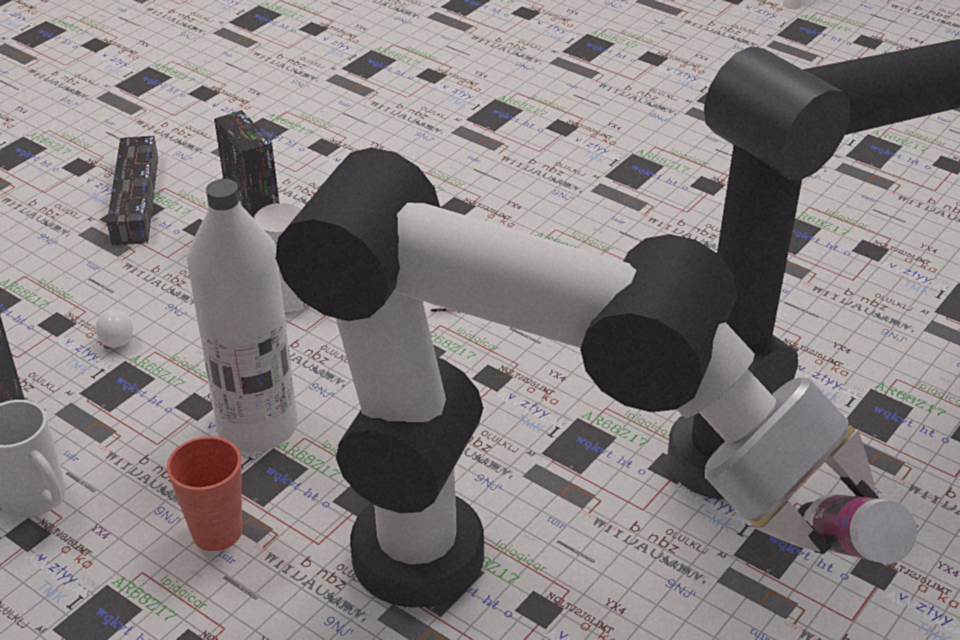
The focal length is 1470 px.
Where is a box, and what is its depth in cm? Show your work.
Position in the image: (133, 191)
Endpoints: (112, 188), (153, 192)
Span in the image = sqrt((153 - 112)^2 + (192 - 188)^2) = 41 px
Actual span ≈ 5.5 cm
Depth = focal length * actual span / span in the image = 1470 * 5.5 / 41 = 197.2 cm
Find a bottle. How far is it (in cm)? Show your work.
Position in the image: (863, 526)
Endpoints: (852, 555), (861, 497)
Span in the image = sqrt((861 - 852)^2 + (555 - 497)^2) = 59 px
Actual span ≈ 4.6 cm
Depth = focal length * actual span / span in the image = 1470 * 4.6 / 59 = 114.6 cm
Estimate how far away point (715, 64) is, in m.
2.167
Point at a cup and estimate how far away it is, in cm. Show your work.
Position in the image: (213, 503)
Endpoints: (202, 437), (207, 550)
Span in the image = sqrt((207 - 202)^2 + (550 - 437)^2) = 113 px
Actual span ≈ 11.3 cm
Depth = focal length * actual span / span in the image = 1470 * 11.3 / 113 = 147.0 cm
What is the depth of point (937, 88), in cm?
135.6
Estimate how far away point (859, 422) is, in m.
1.591
